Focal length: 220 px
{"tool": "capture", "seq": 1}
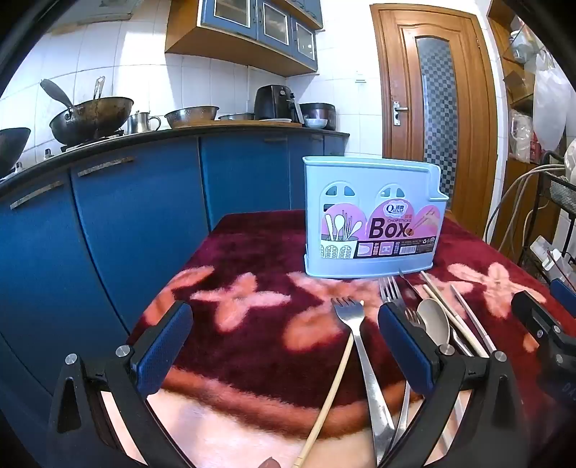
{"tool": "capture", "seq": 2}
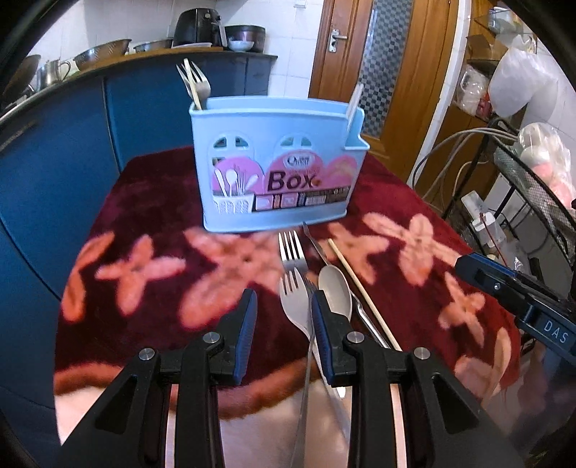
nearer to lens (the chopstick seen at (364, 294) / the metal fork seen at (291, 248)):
the chopstick
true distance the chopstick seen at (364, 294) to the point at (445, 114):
1.494m
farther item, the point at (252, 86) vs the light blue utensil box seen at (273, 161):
the point at (252, 86)
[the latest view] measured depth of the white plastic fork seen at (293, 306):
0.184m
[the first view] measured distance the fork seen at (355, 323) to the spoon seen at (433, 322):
0.076m
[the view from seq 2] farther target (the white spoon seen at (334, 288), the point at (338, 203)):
the point at (338, 203)
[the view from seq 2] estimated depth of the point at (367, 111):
1.273m
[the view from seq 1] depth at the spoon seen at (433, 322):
0.158m
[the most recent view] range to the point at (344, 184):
0.258m
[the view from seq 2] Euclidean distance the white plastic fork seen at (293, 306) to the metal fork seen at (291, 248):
0.073m
